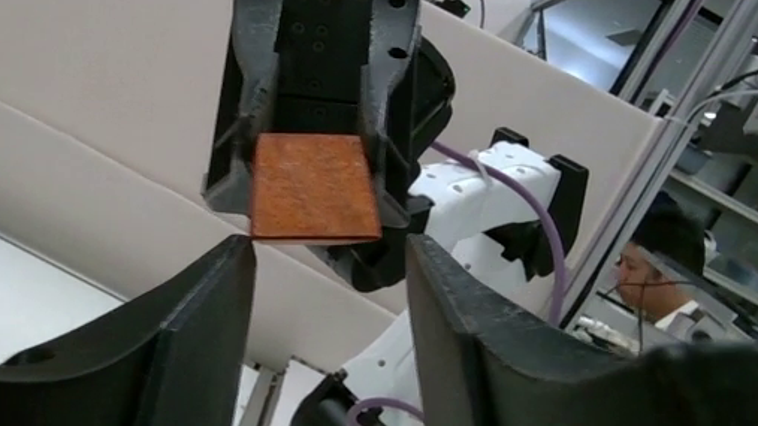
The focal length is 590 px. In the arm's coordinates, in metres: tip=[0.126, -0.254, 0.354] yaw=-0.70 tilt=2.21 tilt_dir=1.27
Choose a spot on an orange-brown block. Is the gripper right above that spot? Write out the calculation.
Orange-brown block: pixel (313, 195)
Going straight down, the gripper lands at: (326, 244)
Error right in the image ≈ -0.009 m
Error up in the image ≈ -0.011 m (measured parallel to the ground, though from here the point appears above the landing spot)
Image right, in the arm's axes = (cos(yaw), sin(yaw)) = (cos(-0.70), sin(-0.70)) = (0.765, -0.644)
Image up, in the arm's axes = (-sin(yaw), cos(yaw)) = (0.644, 0.765)
Move = error right · image right + error up · image up = -0.009 · (0.765, -0.644) + (-0.011) · (0.644, 0.765) = (-0.014, -0.003) m
New position = tip + move = (0.126, -0.254) + (-0.014, -0.003) = (0.112, -0.257) m
Length of the move = √((-0.014)² + (-0.003)²) = 0.014 m
Lined up (within 0.02 m)? 0.014 < 0.02, so yes
